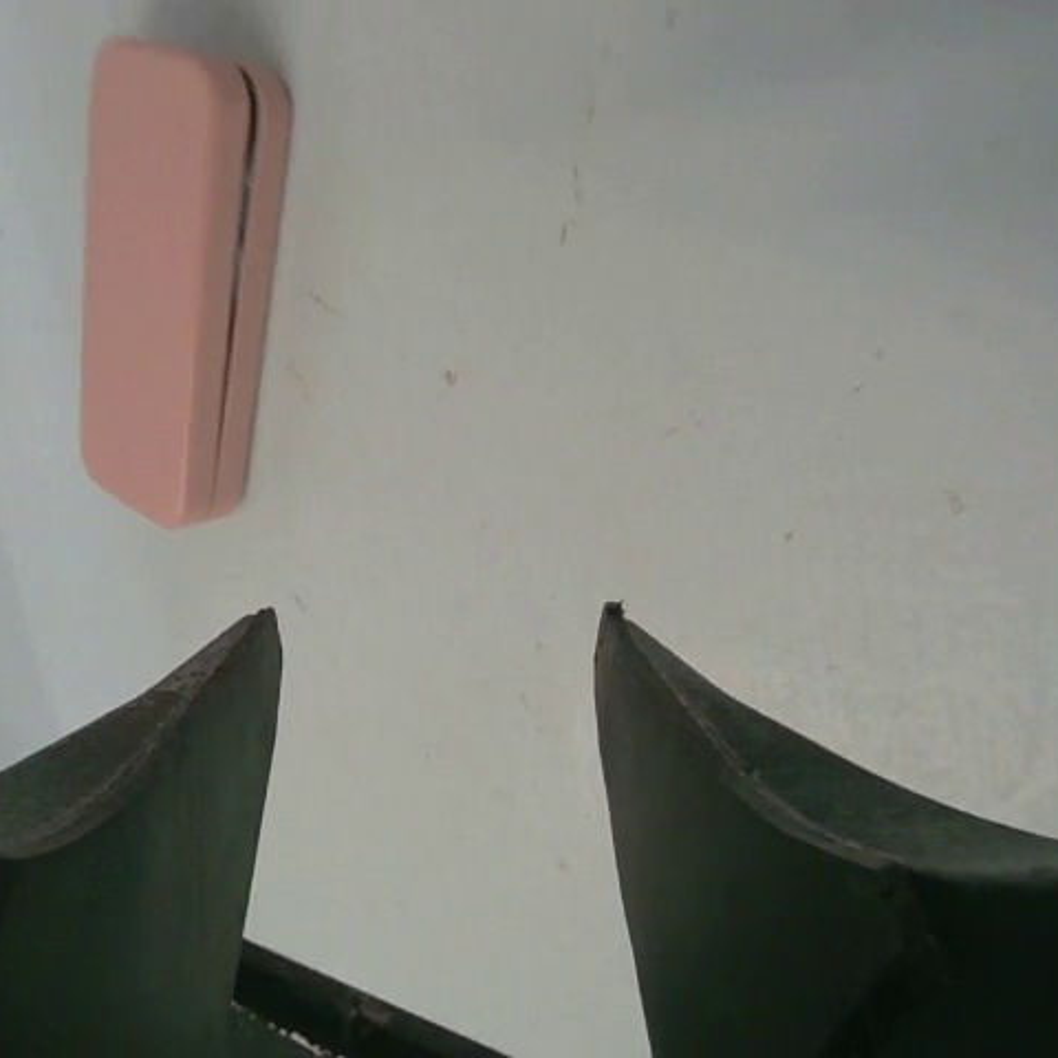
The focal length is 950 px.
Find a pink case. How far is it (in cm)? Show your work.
Pixel: (192, 115)
Endpoints: (159, 523), (195, 57)
Apparent size = √((195 − 159)² + (523 − 57)²) = 467 px
Physical size ≈ 15.8 cm
Distance from the camera = focal length × physical size / apparent size = 950 × 15.8 / 467 = 32.1 cm
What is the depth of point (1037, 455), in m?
0.200
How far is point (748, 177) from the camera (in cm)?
22.4
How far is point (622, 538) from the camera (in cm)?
26.7
